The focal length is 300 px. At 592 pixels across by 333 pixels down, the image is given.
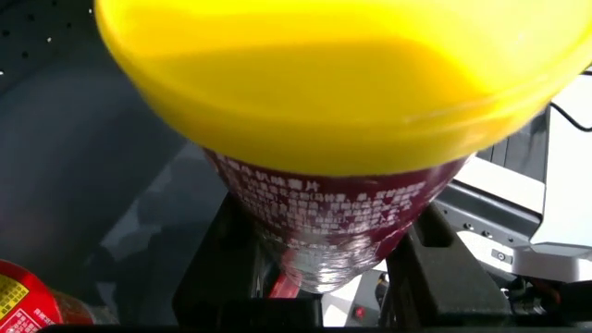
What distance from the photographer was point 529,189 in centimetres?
42.7

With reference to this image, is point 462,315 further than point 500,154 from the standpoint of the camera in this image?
No

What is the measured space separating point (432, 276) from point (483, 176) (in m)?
0.432

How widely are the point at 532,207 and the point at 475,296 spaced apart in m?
0.452

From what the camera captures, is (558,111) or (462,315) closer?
(462,315)

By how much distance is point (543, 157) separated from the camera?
454 mm

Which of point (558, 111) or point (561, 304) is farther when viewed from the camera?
point (558, 111)

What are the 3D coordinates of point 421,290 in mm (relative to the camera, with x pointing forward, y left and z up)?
(72, -30, -28)

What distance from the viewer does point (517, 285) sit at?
36.8cm

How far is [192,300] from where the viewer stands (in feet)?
0.215

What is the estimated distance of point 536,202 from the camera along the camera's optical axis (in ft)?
1.372

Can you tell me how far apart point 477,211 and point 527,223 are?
0.064 metres

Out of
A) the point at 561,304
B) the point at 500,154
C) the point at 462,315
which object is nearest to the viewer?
the point at 462,315

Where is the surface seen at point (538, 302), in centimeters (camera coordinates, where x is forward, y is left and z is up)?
(33.5, -27.2, -14.6)

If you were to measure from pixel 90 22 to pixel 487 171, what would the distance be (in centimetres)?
53.0

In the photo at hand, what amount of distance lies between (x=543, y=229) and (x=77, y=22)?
0.614 meters

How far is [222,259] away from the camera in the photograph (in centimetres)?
7.4

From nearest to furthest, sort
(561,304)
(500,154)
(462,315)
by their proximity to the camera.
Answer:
(462,315)
(561,304)
(500,154)

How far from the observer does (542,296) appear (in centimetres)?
33.7

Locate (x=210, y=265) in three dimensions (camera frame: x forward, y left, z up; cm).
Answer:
(7.3, 2.0, -2.3)

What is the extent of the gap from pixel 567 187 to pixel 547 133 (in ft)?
0.297

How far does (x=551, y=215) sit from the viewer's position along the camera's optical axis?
41.8 centimetres

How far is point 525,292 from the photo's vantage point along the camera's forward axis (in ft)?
1.165
